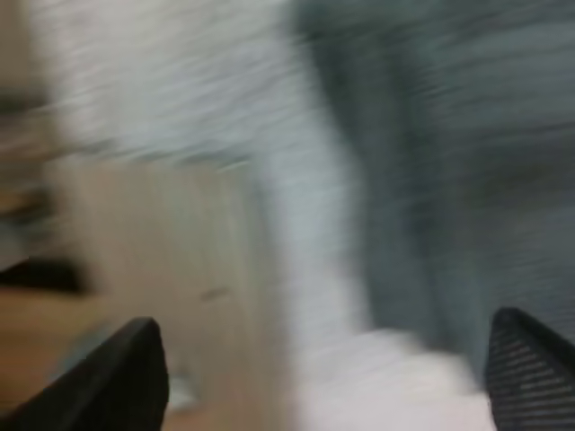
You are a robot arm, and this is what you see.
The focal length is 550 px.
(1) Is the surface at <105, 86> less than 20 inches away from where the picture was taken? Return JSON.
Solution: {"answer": true}
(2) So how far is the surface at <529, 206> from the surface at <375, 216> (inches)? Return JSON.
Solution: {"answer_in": 1.9}
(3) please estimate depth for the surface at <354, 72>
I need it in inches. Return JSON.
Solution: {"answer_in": 6.4}
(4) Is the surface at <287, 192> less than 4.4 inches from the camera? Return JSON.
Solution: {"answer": false}
